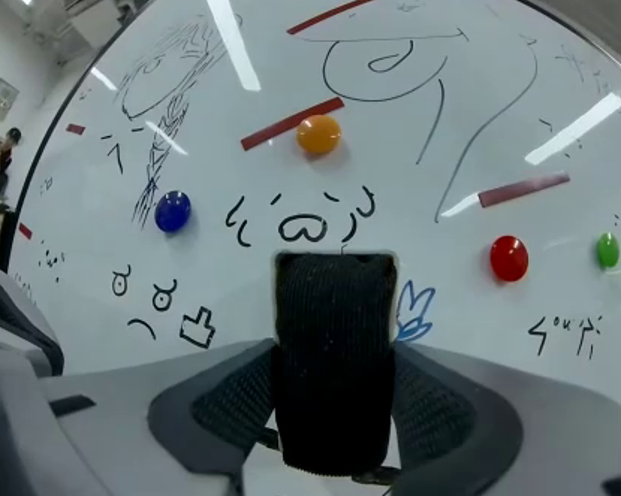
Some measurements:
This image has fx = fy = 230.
What depth does the camera see the spot at (410, 324) at? Answer: about 121 mm
What depth does the camera see the spot at (409, 30) at? Answer: about 153 mm
What depth does the camera see the eraser near (332, 351) at? Answer: about 96 mm
What depth does the camera see the spot at (368, 85) at? Answer: about 147 mm
What depth does the camera see the spot at (320, 235) at? Answer: about 136 mm
What depth does the camera see the spot at (488, 188) at? Answer: about 125 mm
Estimate the camera's range to the spot at (220, 99). Answer: about 163 mm
What's the camera depth reading for the spot at (424, 342)? Answer: about 118 mm
